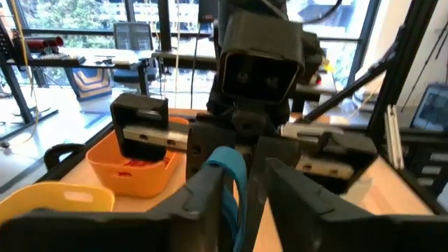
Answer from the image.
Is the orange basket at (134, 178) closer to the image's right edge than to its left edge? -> No
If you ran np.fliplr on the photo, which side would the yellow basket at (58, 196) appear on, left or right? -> Right
